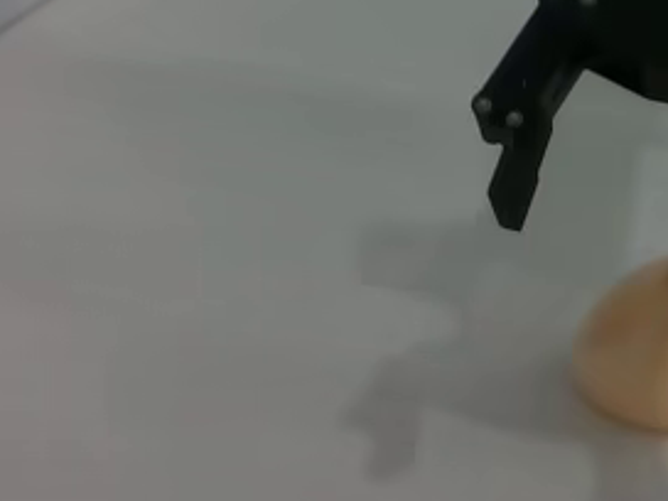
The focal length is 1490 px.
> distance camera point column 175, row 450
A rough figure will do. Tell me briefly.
48 cm, roughly.
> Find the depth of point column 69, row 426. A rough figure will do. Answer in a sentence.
I'd estimate 49 cm.
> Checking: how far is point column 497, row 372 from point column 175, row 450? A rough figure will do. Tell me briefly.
About 11 cm, straight-line.
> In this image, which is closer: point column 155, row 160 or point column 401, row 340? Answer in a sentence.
Point column 401, row 340 sits closer.
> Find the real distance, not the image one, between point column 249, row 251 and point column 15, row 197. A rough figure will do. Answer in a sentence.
I'd say 10 cm.
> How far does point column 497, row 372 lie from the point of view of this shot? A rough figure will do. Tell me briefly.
Roughly 52 cm from the viewpoint.
